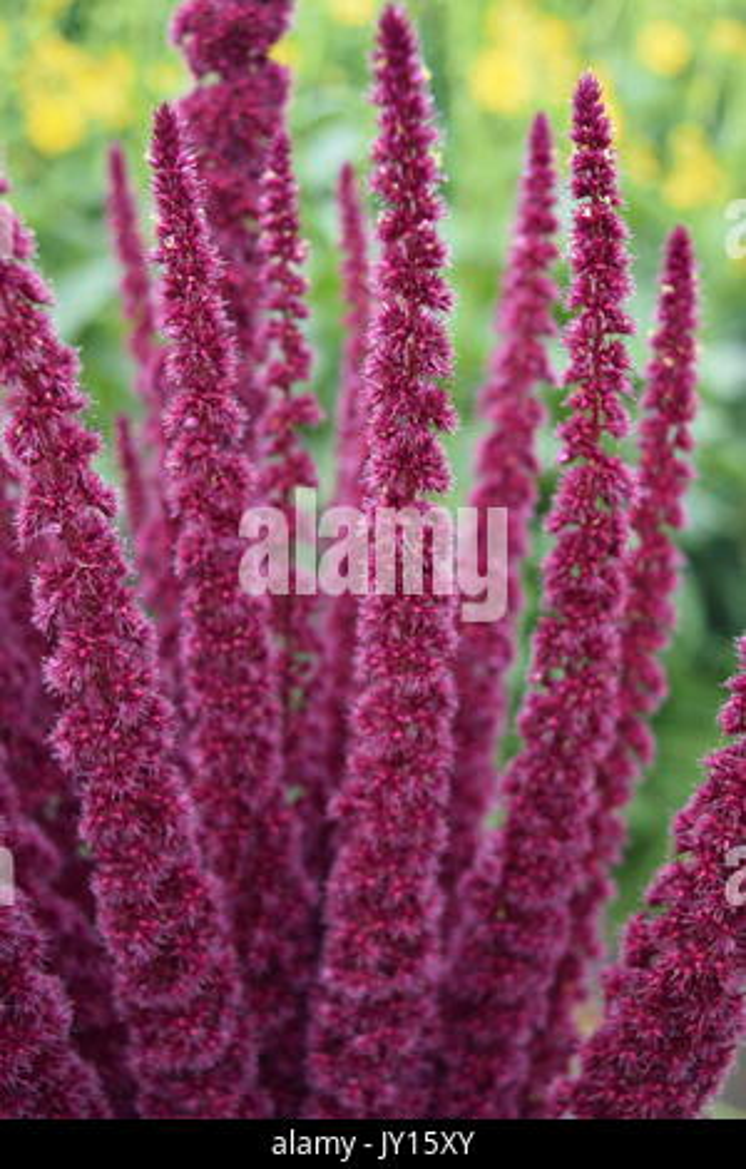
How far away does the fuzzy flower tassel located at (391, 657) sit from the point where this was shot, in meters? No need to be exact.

It's 0.36 m away.

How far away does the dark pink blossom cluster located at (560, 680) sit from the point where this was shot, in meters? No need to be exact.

It's 0.39 m away.

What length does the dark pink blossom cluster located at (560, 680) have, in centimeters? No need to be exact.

About 18 cm, I think.

